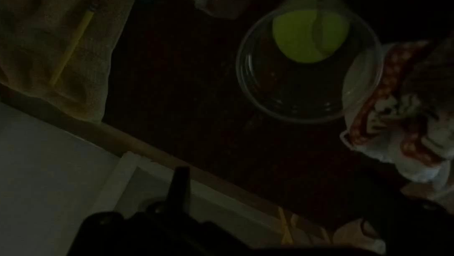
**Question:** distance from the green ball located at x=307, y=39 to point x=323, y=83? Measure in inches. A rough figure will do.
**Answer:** It's about 2 inches.

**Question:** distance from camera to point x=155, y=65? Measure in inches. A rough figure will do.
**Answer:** That's 15 inches.

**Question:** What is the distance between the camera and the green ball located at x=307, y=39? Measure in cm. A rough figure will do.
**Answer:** 31 centimetres, roughly.

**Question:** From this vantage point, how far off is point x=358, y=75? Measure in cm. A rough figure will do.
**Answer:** 31 centimetres, roughly.

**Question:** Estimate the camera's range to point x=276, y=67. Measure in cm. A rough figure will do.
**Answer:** Around 35 centimetres.

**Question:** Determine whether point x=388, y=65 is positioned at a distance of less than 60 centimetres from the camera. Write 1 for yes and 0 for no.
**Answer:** 1

